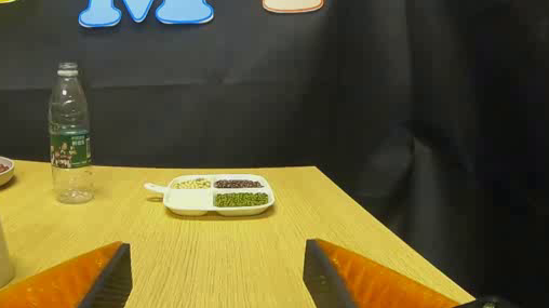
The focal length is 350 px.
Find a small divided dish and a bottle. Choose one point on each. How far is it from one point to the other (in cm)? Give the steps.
Small divided dish: pixel (185, 200), depth ≈ 47.1 cm
Bottle: pixel (69, 119), depth ≈ 48.9 cm
Offset across the image ≈ 21.6 cm
Depth offset = 48.9 - 47.1 = 1.8 cm
Distance = sqrt(offset across the image^2 + depth offset^2) = sqrt(21.6^2 + 1.8^2) = 21.7 cm
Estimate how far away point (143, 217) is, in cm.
44.0
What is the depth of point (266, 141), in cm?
87.6
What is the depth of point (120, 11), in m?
0.845
